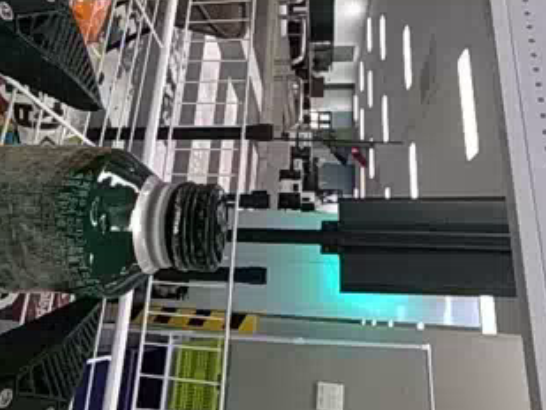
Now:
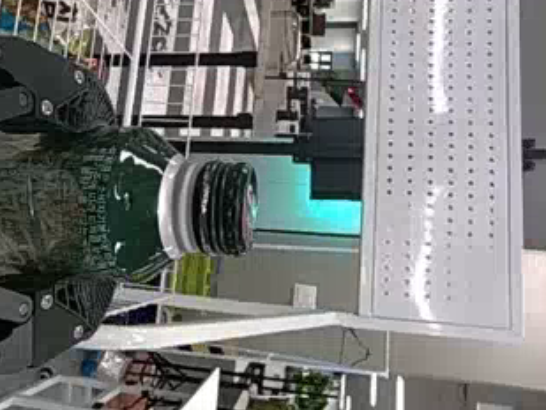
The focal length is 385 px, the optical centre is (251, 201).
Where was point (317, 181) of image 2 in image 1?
[348, 272]
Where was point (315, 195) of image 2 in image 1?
[346, 287]
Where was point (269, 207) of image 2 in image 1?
[287, 292]
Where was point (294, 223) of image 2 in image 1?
[317, 310]
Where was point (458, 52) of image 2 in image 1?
out of view
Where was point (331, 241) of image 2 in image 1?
[357, 328]
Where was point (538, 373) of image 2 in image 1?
out of view
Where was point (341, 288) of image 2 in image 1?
[373, 387]
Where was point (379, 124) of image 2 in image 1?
out of view
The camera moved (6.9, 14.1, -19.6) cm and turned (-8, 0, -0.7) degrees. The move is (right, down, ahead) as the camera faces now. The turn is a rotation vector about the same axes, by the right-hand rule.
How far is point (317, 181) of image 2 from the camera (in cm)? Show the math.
Same point in image 1: (348, 272)
Lens distortion: small
With the camera's turn undone = (348, 272) rotated by (8, 0, 0.7) degrees = (346, 219)
Disparity in y = 219 - 181 = 38 px
Pixels from centre = 219 - 201 = 18 px
Depth = (focal length × move down - pixels from centre × move ahead) / disparity = (385 × 14.1 - 18 × (-19.6)) / 38 = (5428.5 - (-352.8)) / 38 = 5781.3 / 38 = 152.1 cm
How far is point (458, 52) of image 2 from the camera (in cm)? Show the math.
Same point in image 1: out of view, so can't triangulate
Depth ≈ 50.7 cm
